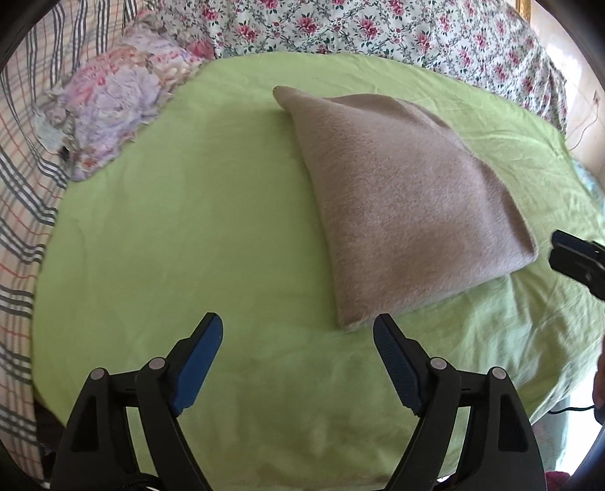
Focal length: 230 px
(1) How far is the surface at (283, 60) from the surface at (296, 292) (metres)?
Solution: About 0.511 m, straight-line.
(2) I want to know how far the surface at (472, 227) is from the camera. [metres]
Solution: It's 0.160 m away.
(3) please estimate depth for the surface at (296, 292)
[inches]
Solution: It's about 6.6 in away.
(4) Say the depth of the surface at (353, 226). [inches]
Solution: About 6.0 in from the camera.
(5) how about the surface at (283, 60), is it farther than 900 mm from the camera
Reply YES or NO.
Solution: NO
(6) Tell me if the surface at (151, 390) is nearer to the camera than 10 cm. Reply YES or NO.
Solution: YES
